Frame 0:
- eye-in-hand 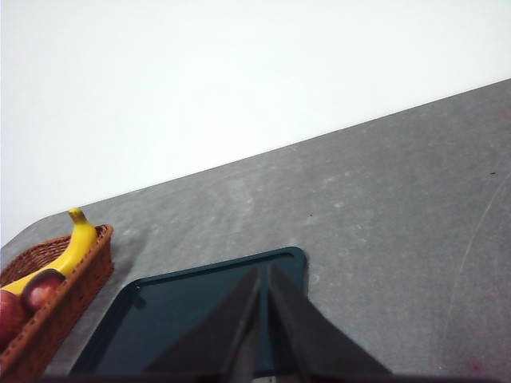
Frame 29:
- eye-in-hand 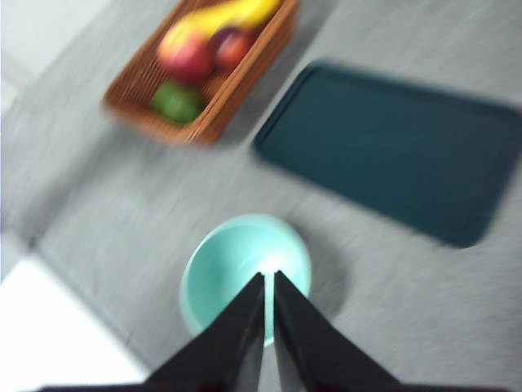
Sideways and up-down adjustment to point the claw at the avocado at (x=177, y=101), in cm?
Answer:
Correction is 11.6cm left and 1.2cm up.
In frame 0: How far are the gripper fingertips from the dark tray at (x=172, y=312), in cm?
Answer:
34.7cm in a straight line.
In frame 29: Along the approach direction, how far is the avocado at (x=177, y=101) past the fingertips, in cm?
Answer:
Something like 38.3cm.
